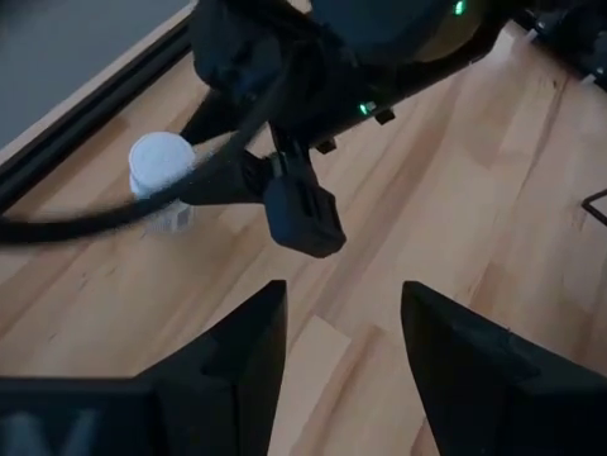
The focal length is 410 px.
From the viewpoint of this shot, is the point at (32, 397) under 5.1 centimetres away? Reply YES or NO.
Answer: YES
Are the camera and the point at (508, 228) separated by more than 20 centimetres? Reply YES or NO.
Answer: YES
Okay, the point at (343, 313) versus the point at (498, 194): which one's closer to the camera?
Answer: The point at (343, 313) is the nearer one.
